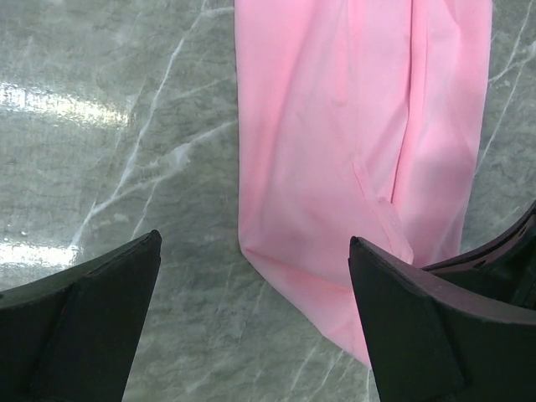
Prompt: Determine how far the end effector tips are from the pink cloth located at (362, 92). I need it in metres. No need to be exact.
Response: approximately 0.18 m

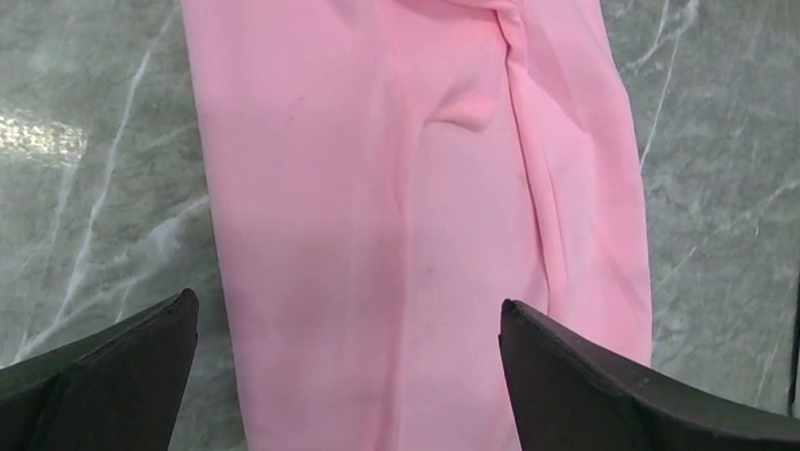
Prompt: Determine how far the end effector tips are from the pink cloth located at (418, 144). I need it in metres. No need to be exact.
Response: approximately 0.14 m

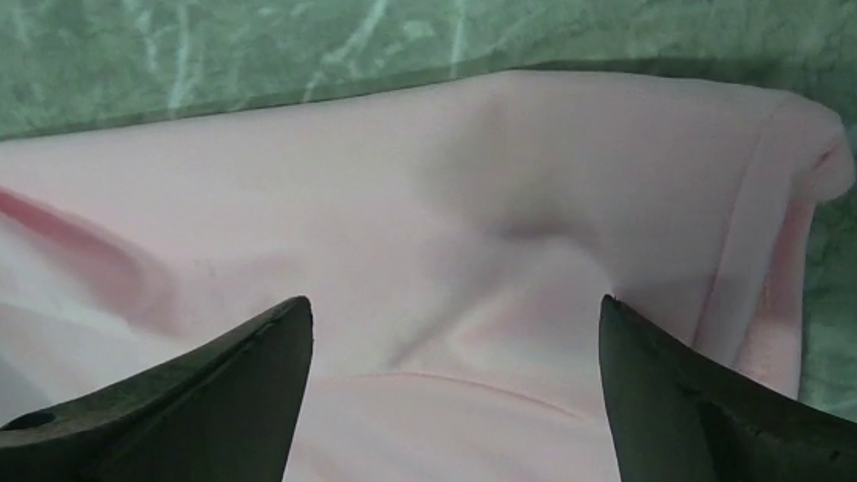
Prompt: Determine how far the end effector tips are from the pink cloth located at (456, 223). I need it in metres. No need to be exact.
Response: approximately 0.04 m

